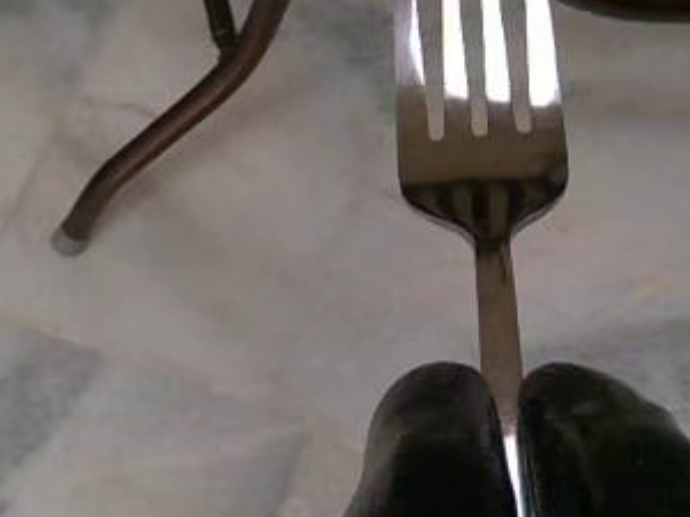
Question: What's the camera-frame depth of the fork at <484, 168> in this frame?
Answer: 12.0 centimetres, roughly.

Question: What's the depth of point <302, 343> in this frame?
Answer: 73.1 centimetres, roughly.

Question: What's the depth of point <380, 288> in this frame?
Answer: 73.4 centimetres, roughly.

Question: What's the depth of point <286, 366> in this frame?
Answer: 72.7 centimetres, roughly.

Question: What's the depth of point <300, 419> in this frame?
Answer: 70.9 centimetres, roughly.

